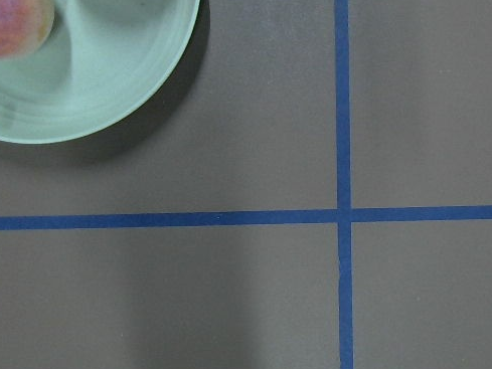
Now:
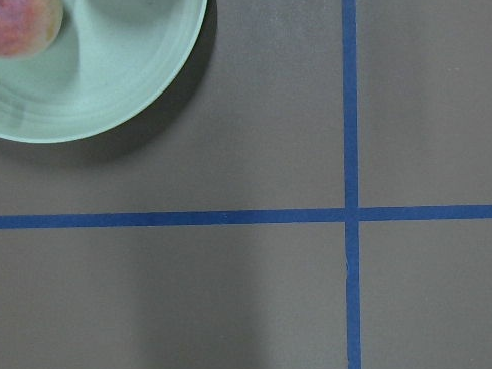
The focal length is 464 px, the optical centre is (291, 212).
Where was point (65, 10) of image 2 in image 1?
[57, 11]
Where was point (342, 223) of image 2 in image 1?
[334, 224]
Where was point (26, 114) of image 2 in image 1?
[17, 114]
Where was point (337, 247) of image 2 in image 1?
[330, 248]
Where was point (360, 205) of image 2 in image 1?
[353, 206]
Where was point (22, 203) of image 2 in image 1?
[14, 204]
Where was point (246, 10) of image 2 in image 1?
[238, 11]
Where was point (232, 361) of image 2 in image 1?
[225, 362]
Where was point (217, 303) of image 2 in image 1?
[210, 304]
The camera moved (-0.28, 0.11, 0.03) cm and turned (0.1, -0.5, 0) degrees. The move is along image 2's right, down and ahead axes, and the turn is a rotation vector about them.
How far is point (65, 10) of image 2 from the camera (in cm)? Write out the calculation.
In image 1: (57, 11)
Lens distortion: small
Without the rotation = (57, 11) rotated by (-0.1, 0.5, 0) degrees = (62, 13)
Shift in x = 62 - 65 = -3 px, too small to triangulate
Depth ≈ 34.0 cm
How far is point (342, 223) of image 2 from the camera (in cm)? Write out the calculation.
In image 1: (334, 224)
Lens distortion: small
Without the rotation = (334, 224) rotated by (-0.1, 0.5, 0) degrees = (338, 225)
Shift in x = 338 - 342 = -4 px, too small to triangulate
Depth ≈ 34.7 cm
